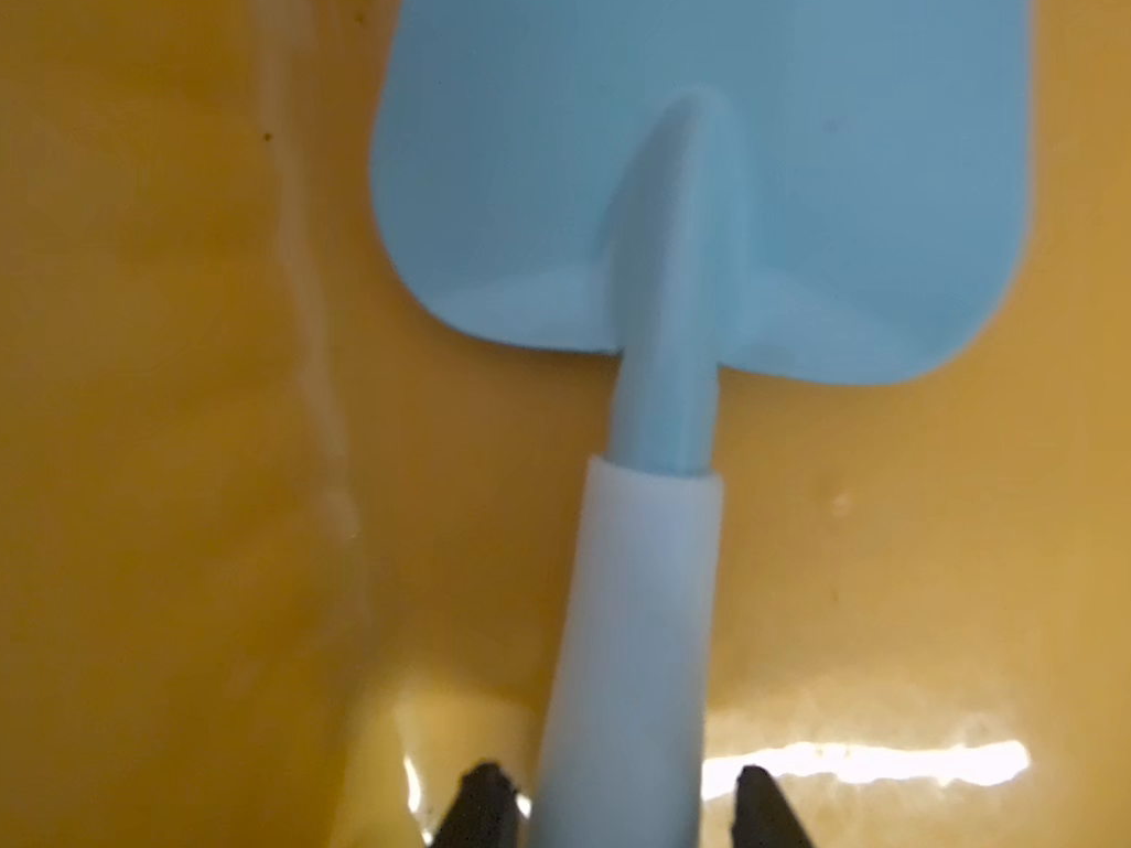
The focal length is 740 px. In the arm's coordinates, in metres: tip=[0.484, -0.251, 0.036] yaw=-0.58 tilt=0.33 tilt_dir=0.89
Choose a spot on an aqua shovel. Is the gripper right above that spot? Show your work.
Aqua shovel: pixel (708, 18)
Spot straight below the gripper: (611, 771)
Offset right in the picture ≈ 0.012 m
Offset up in the picture ≈ 0.087 m
Picture right, in the arm's axes = (cos(yaw), sin(yaw)) = (cos(-0.58), sin(-0.58)) = (0.836, -0.548)
Picture up, in the arm's axes = (-sin(yaw), cos(yaw)) = (0.548, 0.836)
Move = offset right × picture right + offset up × picture up = 0.012 × (0.836, -0.548) + 0.087 × (0.548, 0.836) = (0.058, 0.066) m
Target = tip + move = (0.484, -0.251) + (0.058, 0.066) = (0.542, -0.185) m
Distance to move = √(0.058² + 0.066²) = 0.088 m
Lined up (within 0.02 m)? 0.088 ≥ 0.02, so no
